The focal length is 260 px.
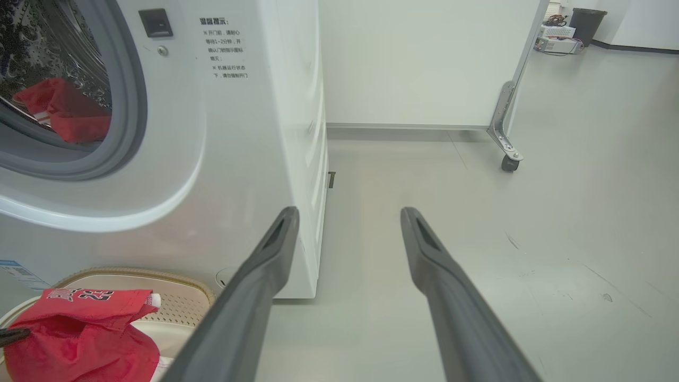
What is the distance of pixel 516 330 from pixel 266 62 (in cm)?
58.0

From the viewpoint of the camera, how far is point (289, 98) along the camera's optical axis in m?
0.295

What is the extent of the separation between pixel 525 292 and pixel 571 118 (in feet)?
3.660

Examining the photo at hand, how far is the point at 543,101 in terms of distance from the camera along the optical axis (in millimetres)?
1343

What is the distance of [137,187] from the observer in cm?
33.8

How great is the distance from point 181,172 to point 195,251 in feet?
0.461

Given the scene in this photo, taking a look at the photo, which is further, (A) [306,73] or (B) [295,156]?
(A) [306,73]

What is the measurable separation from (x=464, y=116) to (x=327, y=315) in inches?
32.72

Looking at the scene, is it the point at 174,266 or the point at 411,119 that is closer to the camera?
the point at 174,266

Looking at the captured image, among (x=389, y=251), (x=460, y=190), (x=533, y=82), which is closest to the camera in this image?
(x=389, y=251)

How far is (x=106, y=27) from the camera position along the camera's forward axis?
8.50 inches

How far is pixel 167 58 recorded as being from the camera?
237 millimetres

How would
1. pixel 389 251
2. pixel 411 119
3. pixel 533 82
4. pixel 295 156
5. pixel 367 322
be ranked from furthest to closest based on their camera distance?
pixel 533 82
pixel 411 119
pixel 389 251
pixel 367 322
pixel 295 156

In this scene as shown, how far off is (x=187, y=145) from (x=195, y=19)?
13.5 cm

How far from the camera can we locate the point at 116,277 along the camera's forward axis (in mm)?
419

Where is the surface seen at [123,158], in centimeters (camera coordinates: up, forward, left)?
(6.3, 30.8, 26.0)

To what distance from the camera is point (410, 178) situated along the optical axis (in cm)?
84.4

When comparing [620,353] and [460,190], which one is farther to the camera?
[460,190]

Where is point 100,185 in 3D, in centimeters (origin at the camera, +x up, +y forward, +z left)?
(3.3, 33.8, 31.8)

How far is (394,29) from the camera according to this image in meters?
0.758

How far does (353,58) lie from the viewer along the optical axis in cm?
81.2

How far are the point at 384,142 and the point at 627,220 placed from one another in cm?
76.5

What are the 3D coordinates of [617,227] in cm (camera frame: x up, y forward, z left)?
(-4.6, 64.7, -73.3)
